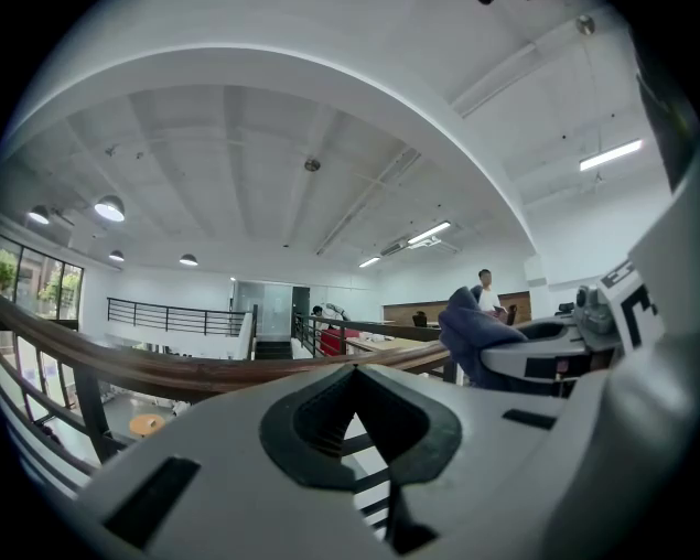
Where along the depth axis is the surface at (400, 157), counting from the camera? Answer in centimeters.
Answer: Depth: 221 cm.
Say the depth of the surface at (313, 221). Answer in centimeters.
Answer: I'd say 462 cm.
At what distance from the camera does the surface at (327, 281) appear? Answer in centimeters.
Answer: Somewhere near 678 cm.
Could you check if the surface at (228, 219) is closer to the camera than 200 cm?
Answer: No.
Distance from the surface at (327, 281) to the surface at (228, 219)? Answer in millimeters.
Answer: Around 4172 mm.
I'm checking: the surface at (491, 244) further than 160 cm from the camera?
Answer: Yes.
